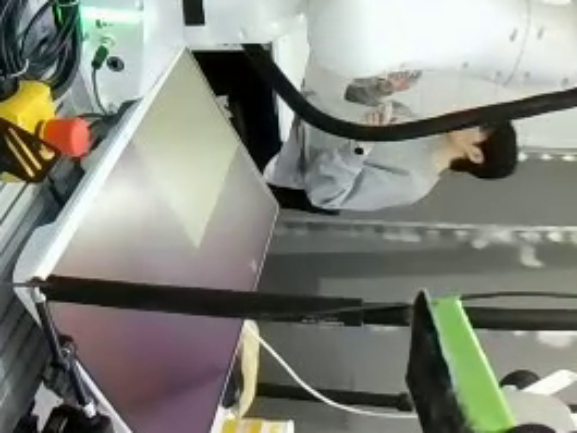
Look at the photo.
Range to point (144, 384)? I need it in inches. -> 35.6 inches.
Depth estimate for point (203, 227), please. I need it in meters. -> 1.137 meters.
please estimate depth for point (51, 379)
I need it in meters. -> 0.834 meters.
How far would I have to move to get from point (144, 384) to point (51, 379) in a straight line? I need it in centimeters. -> 11.7 centimeters.
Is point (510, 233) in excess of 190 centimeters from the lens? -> Yes.
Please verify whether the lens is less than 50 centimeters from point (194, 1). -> No.
